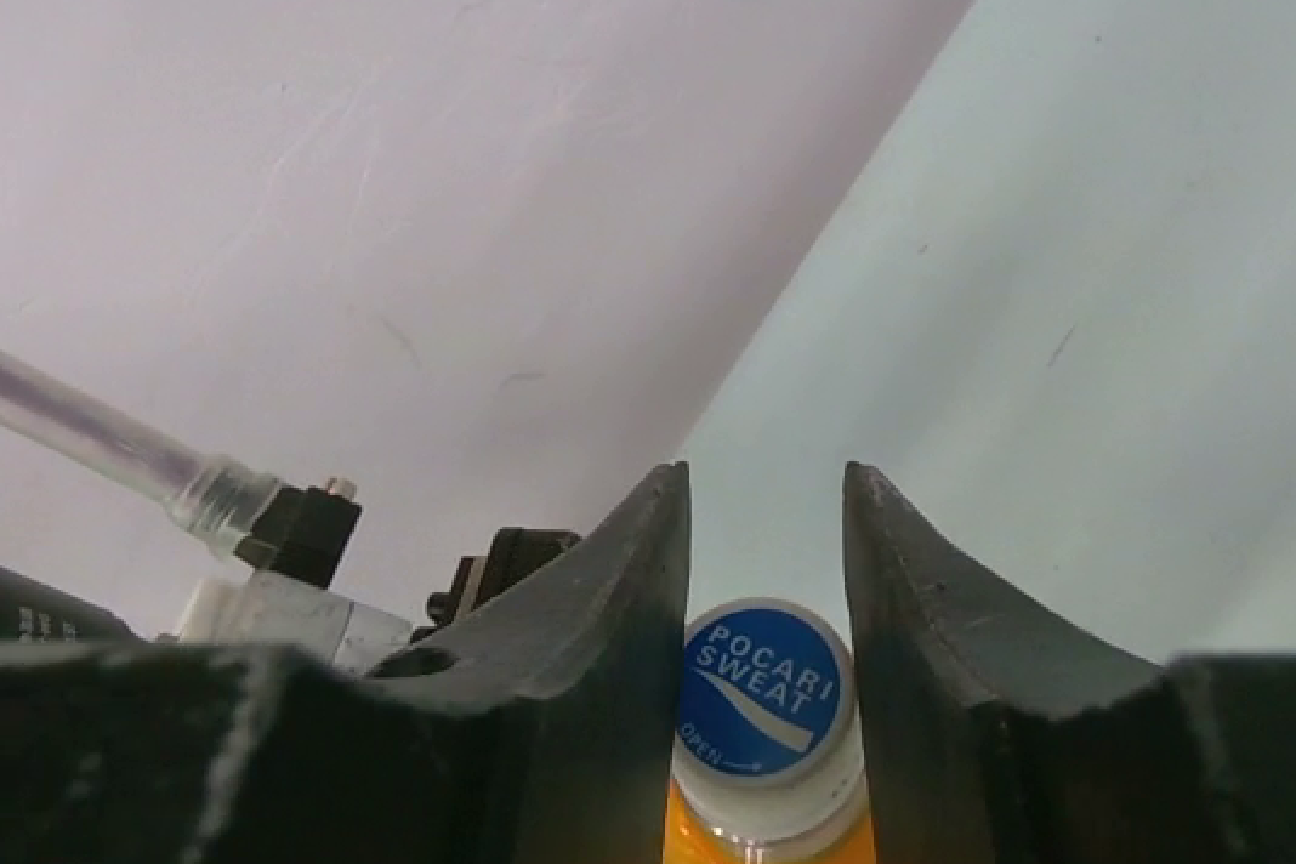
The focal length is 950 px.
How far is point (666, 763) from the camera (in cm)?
11.1
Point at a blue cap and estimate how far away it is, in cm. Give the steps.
Pixel: (770, 675)
Edges: (765, 600), (765, 782)
Span in pixels = 782 − 600 = 182 px
Physical span ≈ 2.2 cm
Distance = focal length × physical span / span in pixels = 950 × 2.2 / 182 = 11.5 cm
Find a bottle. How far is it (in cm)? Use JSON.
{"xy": [770, 850], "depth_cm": 11.9}
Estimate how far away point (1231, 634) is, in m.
0.41
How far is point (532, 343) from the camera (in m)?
0.71
